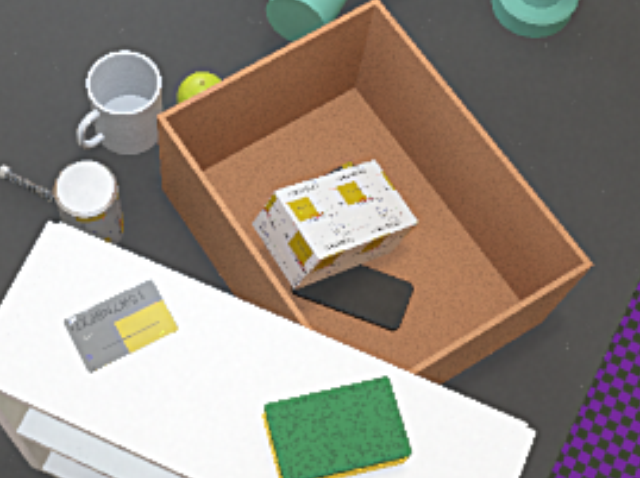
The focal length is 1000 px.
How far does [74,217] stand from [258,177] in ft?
0.863

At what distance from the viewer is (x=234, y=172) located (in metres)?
1.306

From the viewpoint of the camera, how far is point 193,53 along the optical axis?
4.531ft

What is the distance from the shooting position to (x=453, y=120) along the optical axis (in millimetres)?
1203

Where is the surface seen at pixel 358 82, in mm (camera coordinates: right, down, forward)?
(47, -202, 1363)

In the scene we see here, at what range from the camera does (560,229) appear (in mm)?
1125

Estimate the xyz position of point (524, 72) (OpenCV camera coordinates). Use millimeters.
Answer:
(268, -217, 1418)

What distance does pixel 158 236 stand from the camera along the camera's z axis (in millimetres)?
1259

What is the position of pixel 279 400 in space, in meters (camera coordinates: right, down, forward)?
(-0.031, 0.128, 0.789)

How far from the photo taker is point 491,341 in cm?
115.3

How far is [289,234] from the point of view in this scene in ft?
3.706

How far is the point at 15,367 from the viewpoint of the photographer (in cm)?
80.8

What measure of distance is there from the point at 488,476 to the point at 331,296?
1.502ft

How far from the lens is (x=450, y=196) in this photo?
1294mm
